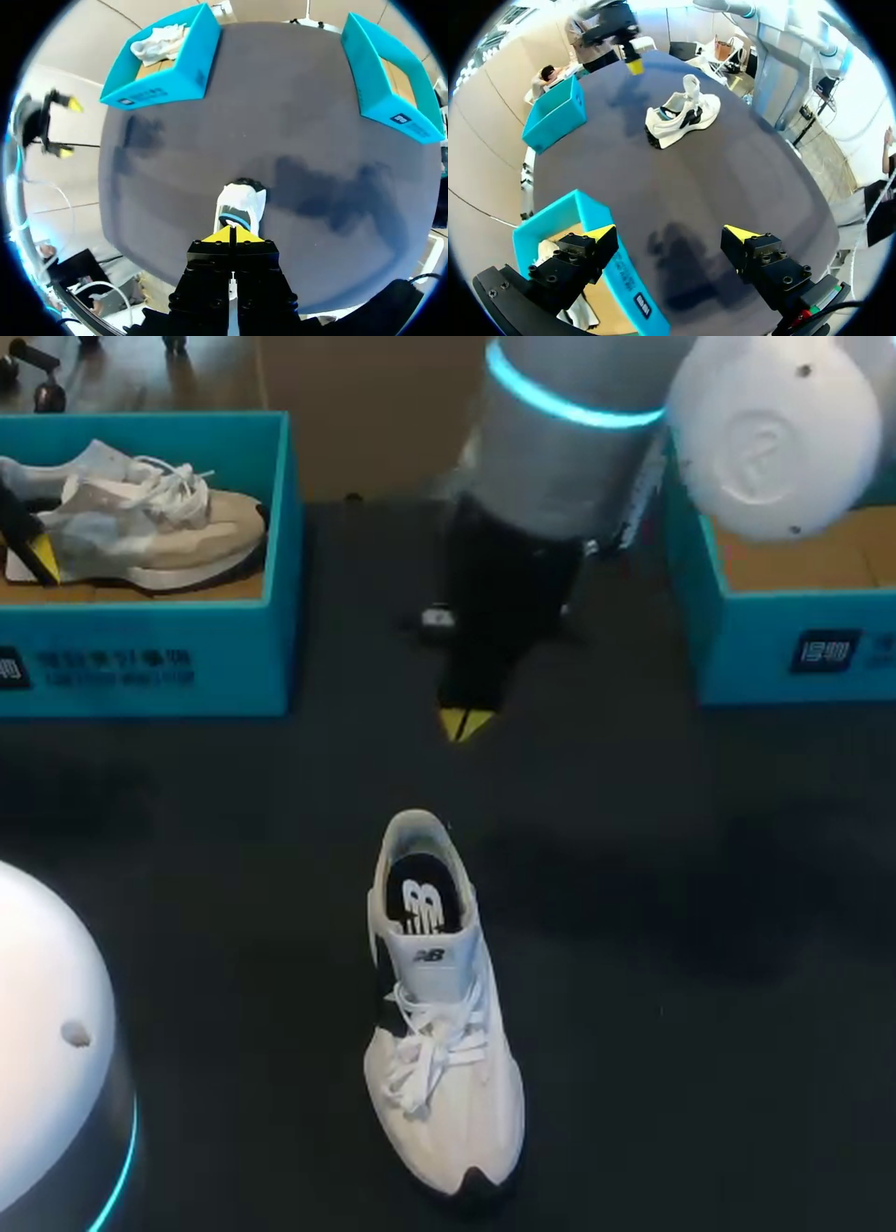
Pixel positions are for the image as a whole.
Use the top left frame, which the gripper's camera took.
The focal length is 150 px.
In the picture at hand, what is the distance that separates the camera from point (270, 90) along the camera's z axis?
0.302m

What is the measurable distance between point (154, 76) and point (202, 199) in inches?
11.96

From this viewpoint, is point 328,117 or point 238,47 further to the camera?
point 238,47

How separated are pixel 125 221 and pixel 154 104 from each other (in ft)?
1.479

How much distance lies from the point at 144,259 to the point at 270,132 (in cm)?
61.9

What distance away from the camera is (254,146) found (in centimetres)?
31.6

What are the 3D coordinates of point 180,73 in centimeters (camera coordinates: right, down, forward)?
(-10.4, -19.5, 22.9)

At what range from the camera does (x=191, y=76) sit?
26.4 centimetres

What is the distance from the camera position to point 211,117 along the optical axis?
0.339 meters

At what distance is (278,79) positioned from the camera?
0.295 m

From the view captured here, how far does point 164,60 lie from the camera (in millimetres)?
376

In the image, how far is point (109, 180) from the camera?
18.33 inches

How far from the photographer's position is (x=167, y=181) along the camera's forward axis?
376 mm

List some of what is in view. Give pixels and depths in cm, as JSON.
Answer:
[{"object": "shoe", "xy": [241, 202], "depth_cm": 21.8}]

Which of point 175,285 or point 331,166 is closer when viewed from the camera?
point 331,166

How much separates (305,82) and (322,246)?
0.403 m

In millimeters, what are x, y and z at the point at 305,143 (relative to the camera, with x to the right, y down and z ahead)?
(155, -61, 288)
